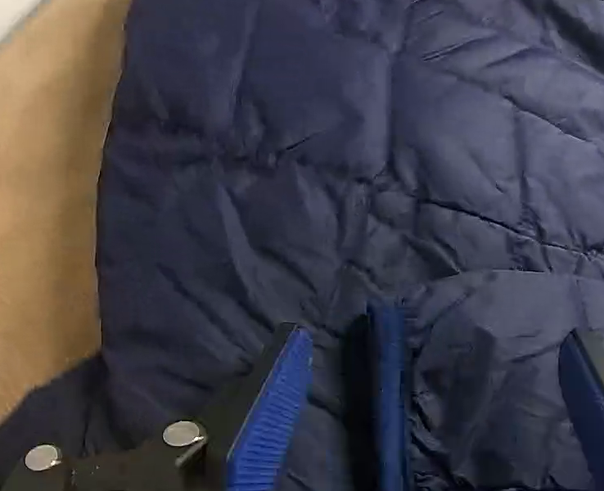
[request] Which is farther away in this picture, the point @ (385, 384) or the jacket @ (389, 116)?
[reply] The jacket is further away.
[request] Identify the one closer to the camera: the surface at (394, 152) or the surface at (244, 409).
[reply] The surface at (244, 409) is in front.
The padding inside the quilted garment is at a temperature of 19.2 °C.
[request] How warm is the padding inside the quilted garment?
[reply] The padding is at 19.2 °C.
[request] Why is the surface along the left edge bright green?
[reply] It isn't green; it's tan.
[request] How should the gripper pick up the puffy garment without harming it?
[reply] Pinch a loose fold gently and lift slowly so the thin fabric doesn't snag or tear.
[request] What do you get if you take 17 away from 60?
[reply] 43
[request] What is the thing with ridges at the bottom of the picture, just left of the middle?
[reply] It is a gripper finger with a ridged blue pad.
